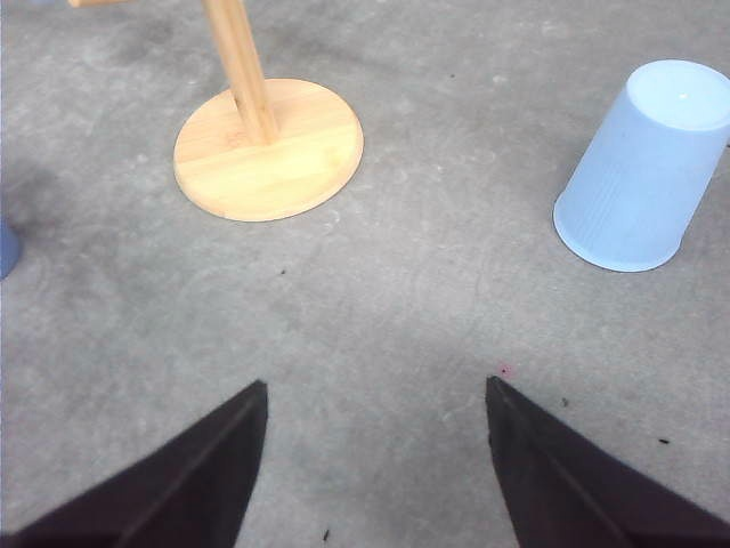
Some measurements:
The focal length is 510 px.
farther object (the surface at (700, 419) | the surface at (111, 351)): the surface at (111, 351)
the surface at (114, 507) distance to camera: 73 millimeters
distance from the surface at (545, 389) to the surface at (338, 360): 123 millimeters
